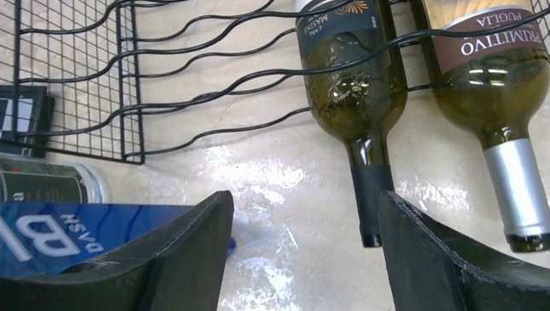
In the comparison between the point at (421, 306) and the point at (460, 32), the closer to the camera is the point at (421, 306).
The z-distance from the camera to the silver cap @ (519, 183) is 0.215 meters.
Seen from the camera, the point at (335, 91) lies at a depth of 0.256 meters.
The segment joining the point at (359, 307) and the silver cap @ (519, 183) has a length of 0.158 meters.
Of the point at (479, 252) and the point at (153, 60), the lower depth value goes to the point at (479, 252).
